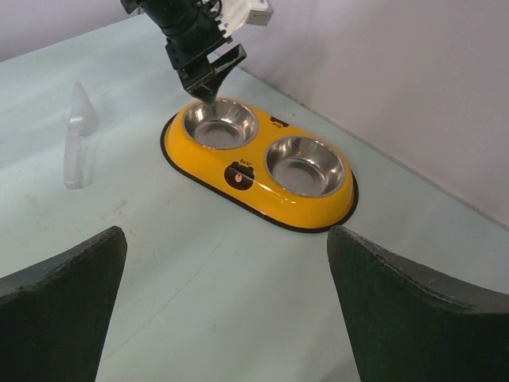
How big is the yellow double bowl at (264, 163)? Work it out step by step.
Physical span ≈ 35.7 cm
Opposite edges: (172, 118), (353, 209)
Span in pixels = √((353 - 172)² + (209 - 118)²) = 203 px
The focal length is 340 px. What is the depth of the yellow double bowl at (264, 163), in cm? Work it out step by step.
Depth = focal length · physical span / span in pixels = 340 · 35.7 / 203 = 59.8 cm
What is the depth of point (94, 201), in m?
0.547
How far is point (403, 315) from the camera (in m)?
0.085
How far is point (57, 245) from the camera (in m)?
0.494
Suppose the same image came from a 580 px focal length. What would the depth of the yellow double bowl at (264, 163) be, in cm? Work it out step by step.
Depth = focal length · physical span / span in pixels = 580 · 35.7 / 203 = 102.0 cm
